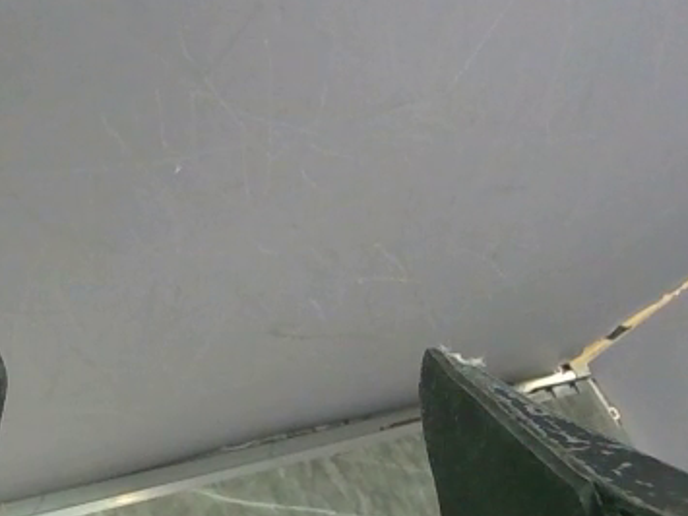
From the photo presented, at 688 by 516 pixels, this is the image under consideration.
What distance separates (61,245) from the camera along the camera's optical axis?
0.789ft

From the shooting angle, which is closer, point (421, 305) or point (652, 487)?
point (652, 487)

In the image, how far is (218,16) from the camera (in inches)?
7.56

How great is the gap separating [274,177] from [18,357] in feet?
0.422

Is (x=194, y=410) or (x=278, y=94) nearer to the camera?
(x=278, y=94)

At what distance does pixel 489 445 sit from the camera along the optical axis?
0.117 m

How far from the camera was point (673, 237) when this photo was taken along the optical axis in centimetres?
50.7

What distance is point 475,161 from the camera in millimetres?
311

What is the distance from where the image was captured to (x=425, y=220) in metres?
0.335

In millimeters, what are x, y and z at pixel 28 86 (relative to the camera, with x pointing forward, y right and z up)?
(182, -79, 43)

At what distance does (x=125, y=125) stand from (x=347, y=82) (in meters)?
0.070

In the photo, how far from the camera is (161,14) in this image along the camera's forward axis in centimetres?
18.4

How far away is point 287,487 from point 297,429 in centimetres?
5.0

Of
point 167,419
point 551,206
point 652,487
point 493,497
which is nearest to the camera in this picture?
point 652,487

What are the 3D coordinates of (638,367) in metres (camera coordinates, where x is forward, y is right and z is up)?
(0.671, 0.244, -0.092)

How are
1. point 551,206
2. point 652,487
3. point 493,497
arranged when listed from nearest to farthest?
1. point 652,487
2. point 493,497
3. point 551,206

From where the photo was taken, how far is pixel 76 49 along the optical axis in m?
0.180

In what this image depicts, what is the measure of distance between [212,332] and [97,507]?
0.161 meters

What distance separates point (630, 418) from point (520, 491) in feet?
2.055

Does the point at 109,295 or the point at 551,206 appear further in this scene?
the point at 551,206

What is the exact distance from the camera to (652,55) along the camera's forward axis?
30.3cm

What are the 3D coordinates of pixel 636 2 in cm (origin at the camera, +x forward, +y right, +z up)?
(27.0, 9.7, 8.5)

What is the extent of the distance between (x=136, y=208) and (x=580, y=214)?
0.247 metres
